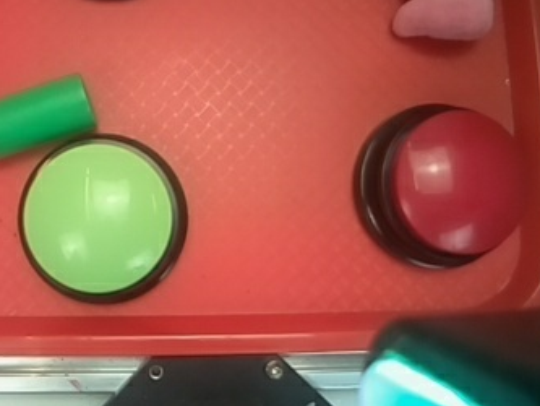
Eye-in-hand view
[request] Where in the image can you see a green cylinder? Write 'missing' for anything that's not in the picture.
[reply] x=28, y=119
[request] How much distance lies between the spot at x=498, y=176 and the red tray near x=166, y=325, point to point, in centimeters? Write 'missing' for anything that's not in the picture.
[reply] About 18.4 cm, straight-line.
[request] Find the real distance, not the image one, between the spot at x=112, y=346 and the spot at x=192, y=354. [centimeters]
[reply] roughly 4.1 cm
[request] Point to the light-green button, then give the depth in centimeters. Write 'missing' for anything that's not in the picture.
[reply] x=101, y=218, 24.3 cm
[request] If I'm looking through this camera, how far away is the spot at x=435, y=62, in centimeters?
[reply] Estimated at 31.9 cm.
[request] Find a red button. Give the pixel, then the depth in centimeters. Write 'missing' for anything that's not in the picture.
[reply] x=454, y=181, 28.0 cm
